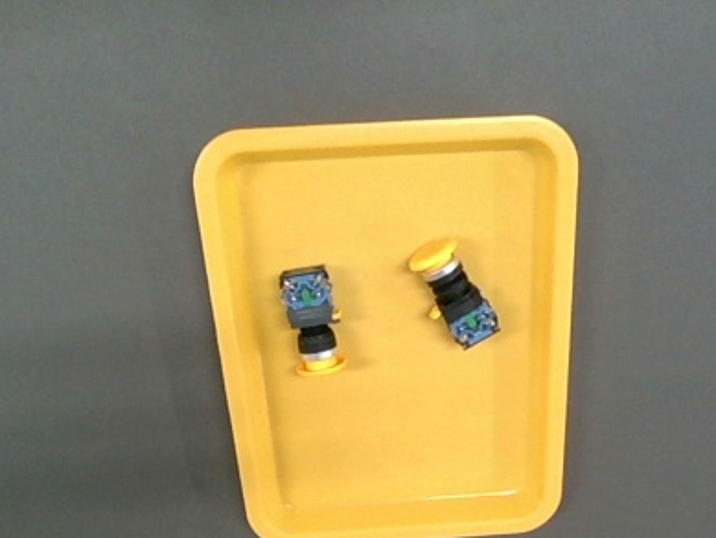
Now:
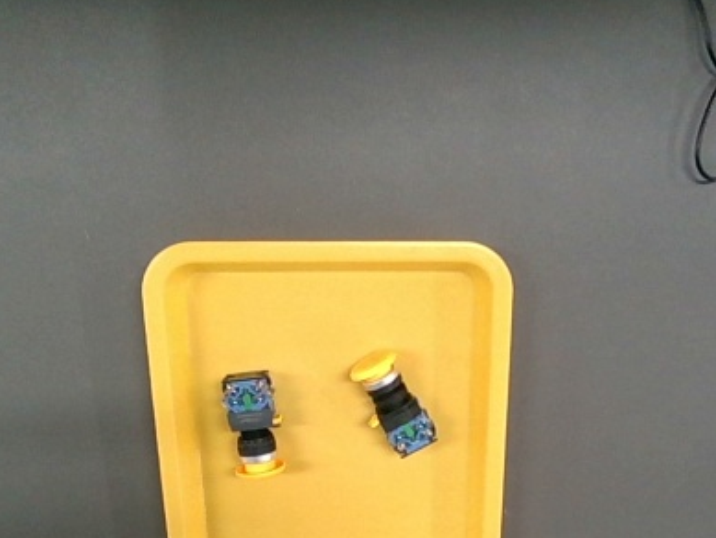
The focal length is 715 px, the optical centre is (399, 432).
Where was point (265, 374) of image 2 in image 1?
[323, 269]
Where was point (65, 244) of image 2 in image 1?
[111, 139]
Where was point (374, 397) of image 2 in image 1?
[434, 287]
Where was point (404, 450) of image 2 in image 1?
[466, 342]
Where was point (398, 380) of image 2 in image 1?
[459, 269]
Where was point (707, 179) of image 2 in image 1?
out of view
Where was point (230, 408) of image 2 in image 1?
[289, 304]
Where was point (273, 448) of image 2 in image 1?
[333, 344]
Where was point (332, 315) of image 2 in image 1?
[388, 203]
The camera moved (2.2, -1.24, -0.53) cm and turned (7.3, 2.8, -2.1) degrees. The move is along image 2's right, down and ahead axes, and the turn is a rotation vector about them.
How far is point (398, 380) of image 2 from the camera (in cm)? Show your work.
Match in image 1: (459, 269)
Lens distortion: small
Without the rotation = (459, 269) rotated by (-7.3, -2.8, 2.1) degrees = (427, 365)
Disparity in x = 427 - 398 = 29 px
Pixels from centre = 427 - 399 = 28 px
Depth = (focal length * move right - pixels from centre * move ahead) / disparity = (715 * 2.2 - 28 * (-0.53)) / 29 = (1573 - (-14.84)) / 29 = 1587.84 / 29 = 54.8 cm
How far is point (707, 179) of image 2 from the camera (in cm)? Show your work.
Match in image 1: out of view, so can't triangulate
Depth: about 53.3 cm
